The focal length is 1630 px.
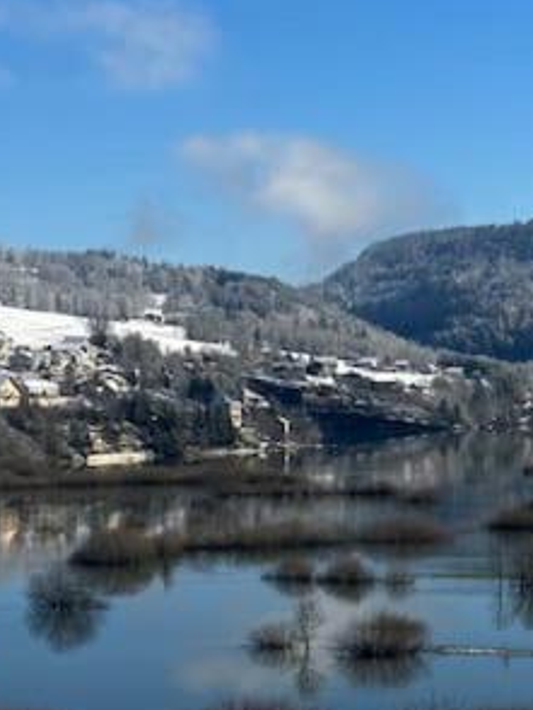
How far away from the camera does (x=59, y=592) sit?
1163 inches

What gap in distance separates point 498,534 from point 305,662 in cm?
1726

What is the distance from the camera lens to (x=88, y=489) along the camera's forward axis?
179 feet

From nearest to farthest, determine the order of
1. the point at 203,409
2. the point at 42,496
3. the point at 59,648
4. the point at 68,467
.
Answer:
the point at 59,648 < the point at 42,496 < the point at 68,467 < the point at 203,409

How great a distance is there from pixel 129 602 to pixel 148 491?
80.4 feet

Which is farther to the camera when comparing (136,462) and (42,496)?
(136,462)

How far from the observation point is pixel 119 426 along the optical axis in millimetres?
69590

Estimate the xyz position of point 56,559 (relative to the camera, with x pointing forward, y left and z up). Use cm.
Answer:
(3666, 468, -457)

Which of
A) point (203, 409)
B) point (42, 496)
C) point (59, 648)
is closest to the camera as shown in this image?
point (59, 648)

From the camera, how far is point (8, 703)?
67.0 feet

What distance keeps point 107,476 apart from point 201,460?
32.5 feet

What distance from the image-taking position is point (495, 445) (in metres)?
79.1

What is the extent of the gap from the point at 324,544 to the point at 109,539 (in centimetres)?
495

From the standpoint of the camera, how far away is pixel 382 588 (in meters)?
30.7

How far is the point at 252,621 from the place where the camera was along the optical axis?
27.0m

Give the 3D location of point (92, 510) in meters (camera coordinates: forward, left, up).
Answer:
(48.11, 5.09, -4.59)

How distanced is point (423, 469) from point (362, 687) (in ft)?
138

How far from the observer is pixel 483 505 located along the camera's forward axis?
4707 cm

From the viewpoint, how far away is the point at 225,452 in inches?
2771

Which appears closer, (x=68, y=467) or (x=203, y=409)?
(x=68, y=467)

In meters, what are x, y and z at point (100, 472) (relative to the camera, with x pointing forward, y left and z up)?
(59.66, 6.04, -4.28)

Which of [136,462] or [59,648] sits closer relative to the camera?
[59,648]

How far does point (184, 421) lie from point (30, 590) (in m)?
40.0
